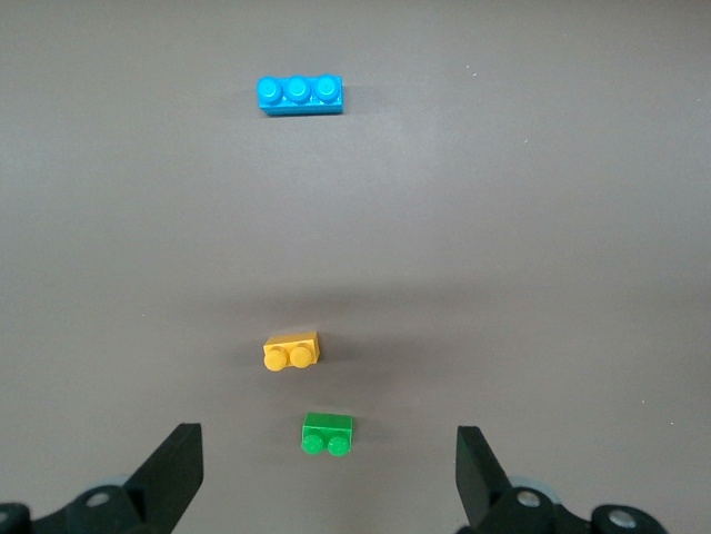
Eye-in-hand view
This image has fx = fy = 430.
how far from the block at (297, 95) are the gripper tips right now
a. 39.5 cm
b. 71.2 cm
a.

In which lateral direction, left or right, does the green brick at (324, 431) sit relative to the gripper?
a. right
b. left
b.

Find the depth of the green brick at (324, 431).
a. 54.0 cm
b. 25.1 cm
a.

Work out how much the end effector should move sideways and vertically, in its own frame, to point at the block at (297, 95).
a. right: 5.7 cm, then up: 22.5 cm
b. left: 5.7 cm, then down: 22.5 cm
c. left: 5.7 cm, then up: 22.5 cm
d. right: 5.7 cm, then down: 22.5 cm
c.

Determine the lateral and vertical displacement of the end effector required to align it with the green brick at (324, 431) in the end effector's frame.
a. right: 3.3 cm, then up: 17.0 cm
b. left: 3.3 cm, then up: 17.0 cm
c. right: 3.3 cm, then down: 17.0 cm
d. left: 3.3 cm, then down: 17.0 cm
d.

